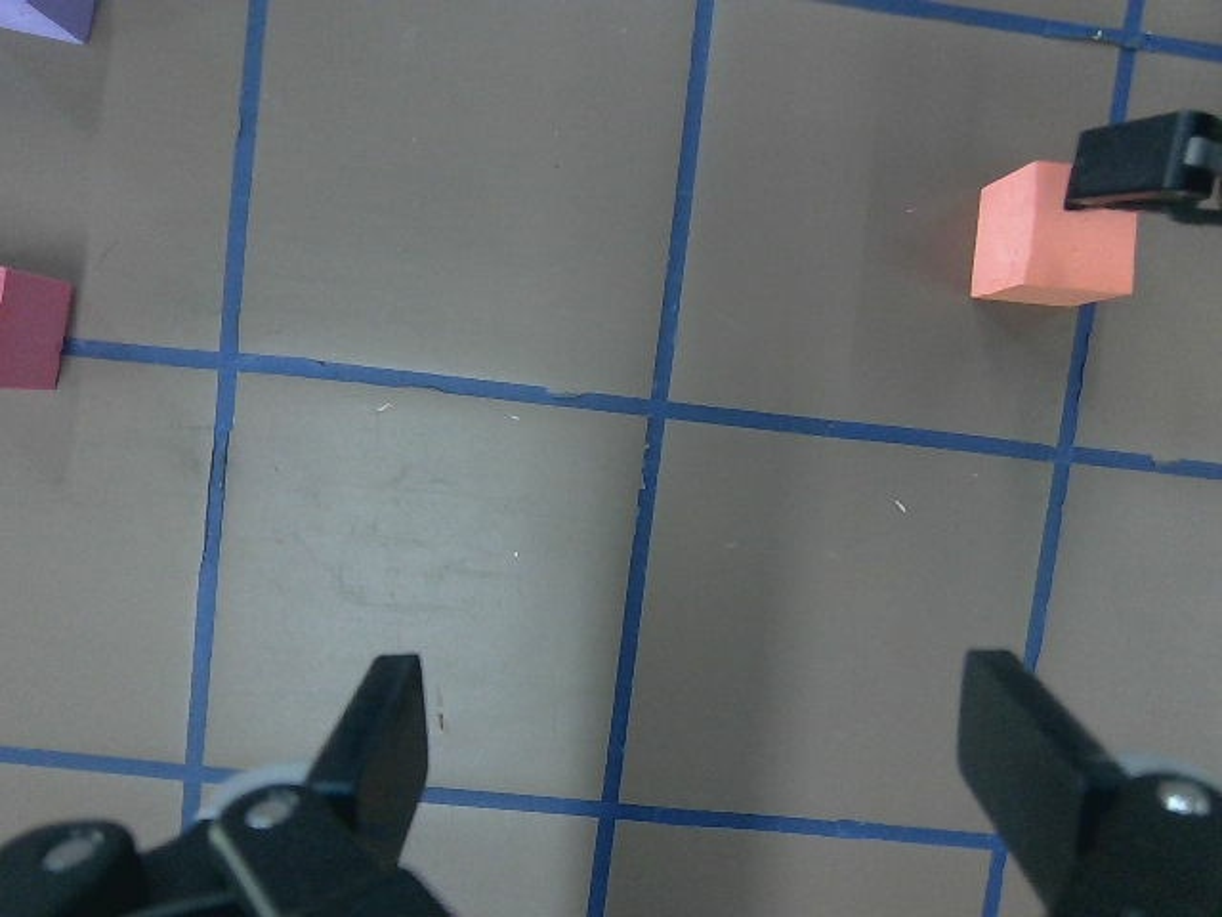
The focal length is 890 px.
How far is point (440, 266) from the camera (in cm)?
49.5
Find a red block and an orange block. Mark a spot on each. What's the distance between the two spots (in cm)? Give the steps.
Red block: pixel (35, 304), depth: about 46.2 cm
Orange block: pixel (1045, 253), depth: about 44.8 cm
Offset across the image: about 51.9 cm
Depth offset = 46.2 - 44.8 = 1.4 cm
Total distance = sqrt(offset across the image^2 + depth offset^2) = sqrt(51.9^2 + 1.4^2) = 51.9 cm
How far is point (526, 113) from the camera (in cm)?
49.0
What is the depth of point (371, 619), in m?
0.510
